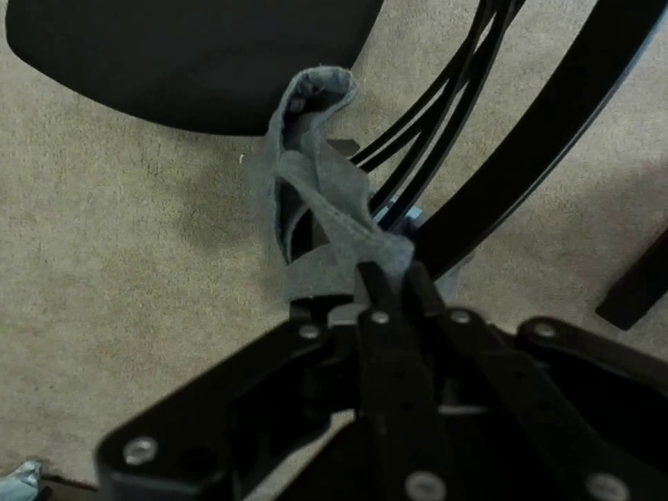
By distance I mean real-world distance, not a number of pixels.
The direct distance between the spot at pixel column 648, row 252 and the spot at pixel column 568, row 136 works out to 37.8 inches.
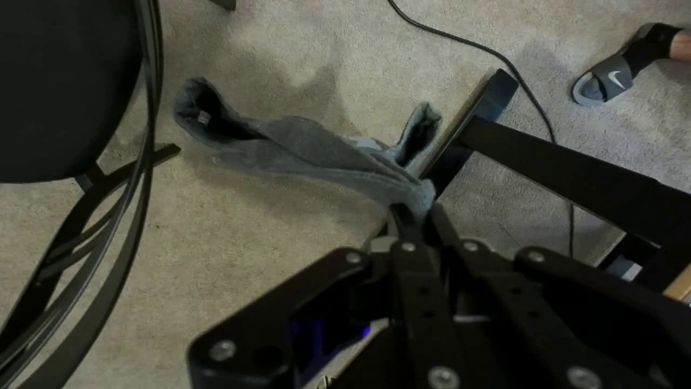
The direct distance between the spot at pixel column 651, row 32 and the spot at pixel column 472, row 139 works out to 23.6 inches.
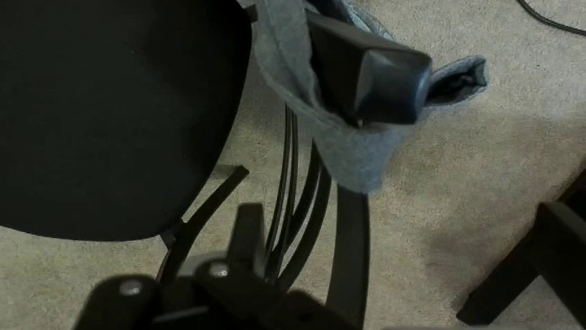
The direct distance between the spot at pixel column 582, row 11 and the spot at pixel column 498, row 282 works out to 23.5 inches.
